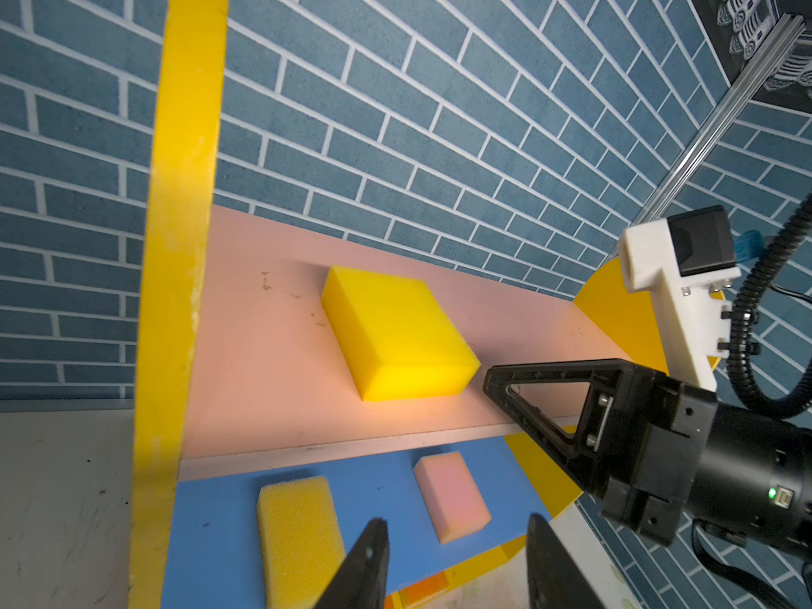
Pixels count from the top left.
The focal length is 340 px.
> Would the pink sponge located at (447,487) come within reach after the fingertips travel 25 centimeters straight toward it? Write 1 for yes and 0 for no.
0
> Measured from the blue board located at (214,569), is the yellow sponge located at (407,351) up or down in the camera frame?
up
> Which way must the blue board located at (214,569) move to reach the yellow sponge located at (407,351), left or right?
right
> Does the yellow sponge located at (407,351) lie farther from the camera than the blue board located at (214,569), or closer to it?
closer
